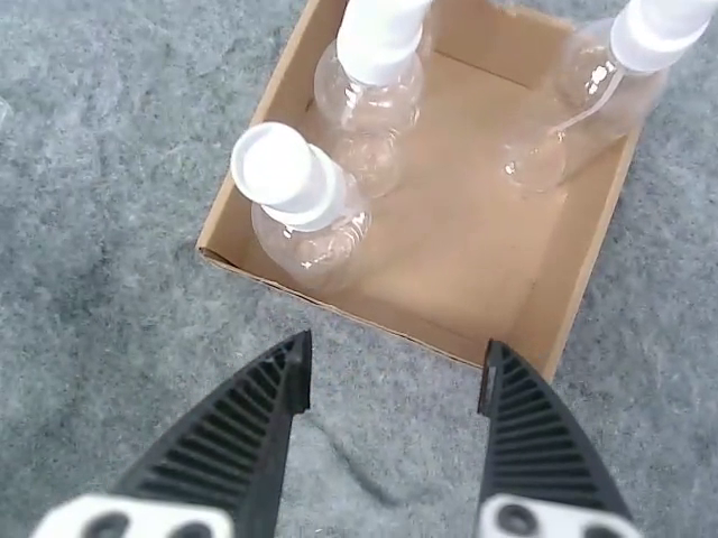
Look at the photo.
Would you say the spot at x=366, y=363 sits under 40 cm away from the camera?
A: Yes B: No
A

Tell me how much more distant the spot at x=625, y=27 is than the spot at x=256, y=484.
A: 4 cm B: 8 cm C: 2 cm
B

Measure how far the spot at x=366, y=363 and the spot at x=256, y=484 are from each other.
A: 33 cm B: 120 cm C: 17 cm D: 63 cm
C

